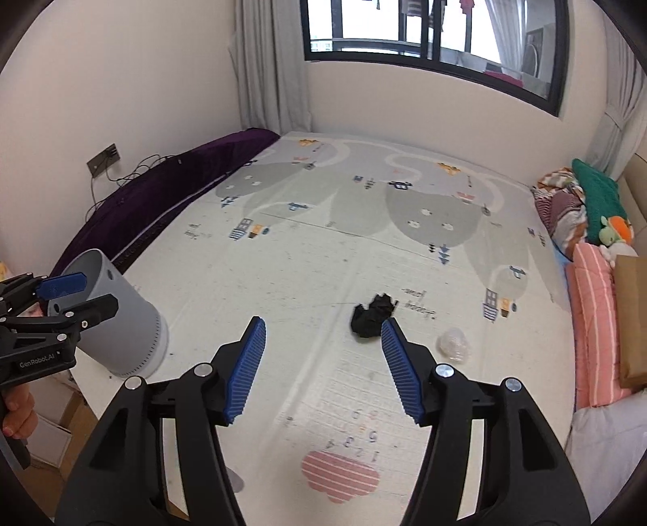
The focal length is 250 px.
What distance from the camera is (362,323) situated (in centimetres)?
51.3

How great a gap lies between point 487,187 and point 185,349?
1.360 metres

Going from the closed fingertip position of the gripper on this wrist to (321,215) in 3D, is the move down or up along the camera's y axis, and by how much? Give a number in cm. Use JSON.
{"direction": "up", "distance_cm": 18.7}

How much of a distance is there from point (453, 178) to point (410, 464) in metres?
1.127

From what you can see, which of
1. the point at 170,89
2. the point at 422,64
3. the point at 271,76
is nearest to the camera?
the point at 170,89

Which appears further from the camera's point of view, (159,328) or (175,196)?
(175,196)

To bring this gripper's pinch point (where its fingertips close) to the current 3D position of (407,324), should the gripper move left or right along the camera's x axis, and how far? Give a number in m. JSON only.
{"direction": "right", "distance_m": 0.202}

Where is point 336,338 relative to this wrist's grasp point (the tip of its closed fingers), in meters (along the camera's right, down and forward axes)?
(0.028, 0.144, 0.425)

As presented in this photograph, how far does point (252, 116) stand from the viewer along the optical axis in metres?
1.373

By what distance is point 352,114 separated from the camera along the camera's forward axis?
1.292 metres

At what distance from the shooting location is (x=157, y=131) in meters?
0.931

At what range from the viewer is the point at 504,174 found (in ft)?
3.552

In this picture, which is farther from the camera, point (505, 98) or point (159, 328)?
point (505, 98)

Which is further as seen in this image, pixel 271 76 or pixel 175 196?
pixel 271 76

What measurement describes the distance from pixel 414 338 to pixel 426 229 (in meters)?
0.394

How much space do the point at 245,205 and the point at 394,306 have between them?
2.163ft

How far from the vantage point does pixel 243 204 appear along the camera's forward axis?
0.916 m

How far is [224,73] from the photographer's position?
112.8 centimetres

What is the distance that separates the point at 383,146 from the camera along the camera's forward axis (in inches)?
49.02

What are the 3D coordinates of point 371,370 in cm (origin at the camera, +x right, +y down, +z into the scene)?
(10.4, 24.2, 50.0)

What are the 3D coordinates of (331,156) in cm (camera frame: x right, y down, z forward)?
(4.0, -51.4, 116.6)

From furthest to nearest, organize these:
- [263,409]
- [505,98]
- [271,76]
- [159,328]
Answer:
[271,76]
[505,98]
[159,328]
[263,409]

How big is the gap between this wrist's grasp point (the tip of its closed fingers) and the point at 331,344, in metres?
0.444

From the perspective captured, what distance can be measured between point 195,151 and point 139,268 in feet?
2.078

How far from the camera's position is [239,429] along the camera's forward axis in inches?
16.32

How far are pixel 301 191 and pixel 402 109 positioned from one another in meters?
0.791

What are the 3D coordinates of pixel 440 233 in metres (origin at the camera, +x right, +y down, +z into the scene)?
(0.392, -0.088, 0.766)
